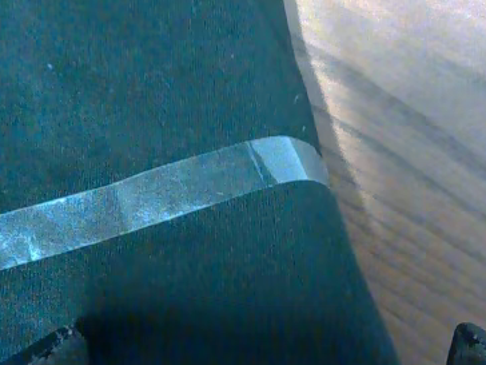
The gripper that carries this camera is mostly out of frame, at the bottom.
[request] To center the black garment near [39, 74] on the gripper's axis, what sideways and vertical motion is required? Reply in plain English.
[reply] Lining up the fingers on the black garment near [39, 74] means moving them 54 mm left and 52 mm up.
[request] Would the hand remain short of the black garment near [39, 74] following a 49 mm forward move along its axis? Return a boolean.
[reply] false
